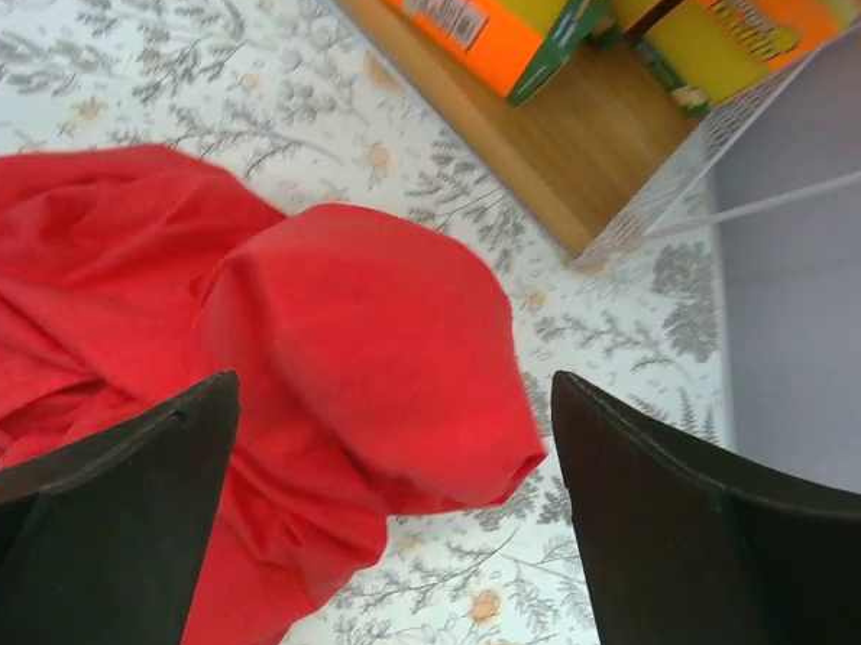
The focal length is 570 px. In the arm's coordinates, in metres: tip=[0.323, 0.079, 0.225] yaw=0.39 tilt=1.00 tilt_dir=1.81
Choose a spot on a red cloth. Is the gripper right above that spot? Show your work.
Red cloth: at (106, 276)
Spot straight below the gripper: (321, 380)
Error right in the image ≈ -0.116 m
Error up in the image ≈ 0.053 m
Image right, in the arm's axes = (cos(yaw), sin(yaw)) = (cos(0.39), sin(0.39)) = (0.925, 0.380)
Image up, in the arm's axes = (-sin(yaw), cos(yaw)) = (-0.380, 0.925)
Move = error right × image right + error up × image up = -0.116 × (0.925, 0.380) + 0.053 × (-0.380, 0.925) = (-0.127, 0.005) m
Goal = tip + move = (0.323, 0.079) + (-0.127, 0.005) = (0.196, 0.084) m
Distance to move = √((-0.127)² + 0.005²) = 0.127 m
Lined up (within 0.02 m)? 0.127 ≥ 0.02, so no
